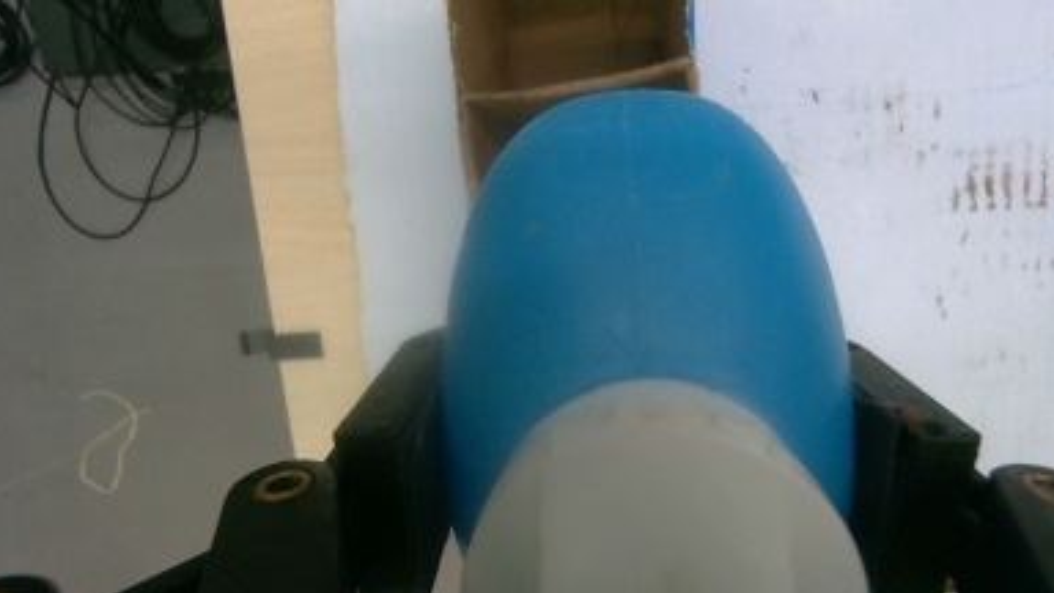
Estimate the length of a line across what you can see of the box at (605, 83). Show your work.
Actual span ≈ 9.8 cm
Endpoints: (459, 98), (694, 74)
Apparent span = √((694 − 459)² + (98 − 74)²) = 236 px
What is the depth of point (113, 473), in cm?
134.6
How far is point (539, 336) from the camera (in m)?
0.069
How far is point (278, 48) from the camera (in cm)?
43.6
